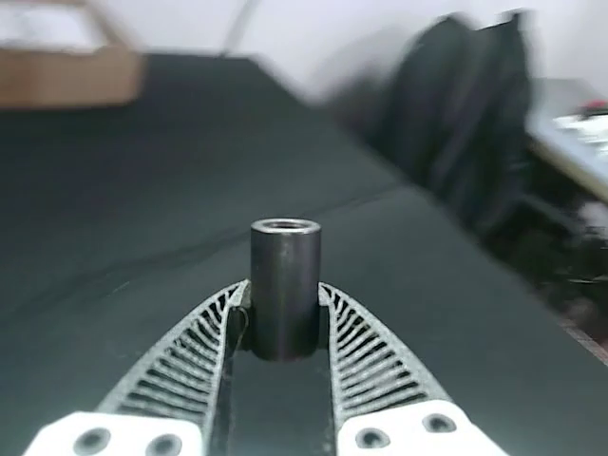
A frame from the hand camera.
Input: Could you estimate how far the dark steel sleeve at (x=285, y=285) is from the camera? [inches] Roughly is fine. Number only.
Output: 5
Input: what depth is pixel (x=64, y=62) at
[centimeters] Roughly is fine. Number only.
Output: 34
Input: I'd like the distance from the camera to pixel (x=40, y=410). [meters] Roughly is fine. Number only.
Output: 0.19
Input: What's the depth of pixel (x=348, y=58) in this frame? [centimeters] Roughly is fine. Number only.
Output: 76
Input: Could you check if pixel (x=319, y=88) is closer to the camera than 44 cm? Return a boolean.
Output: false
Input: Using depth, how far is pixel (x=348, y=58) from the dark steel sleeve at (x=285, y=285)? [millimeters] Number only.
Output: 712
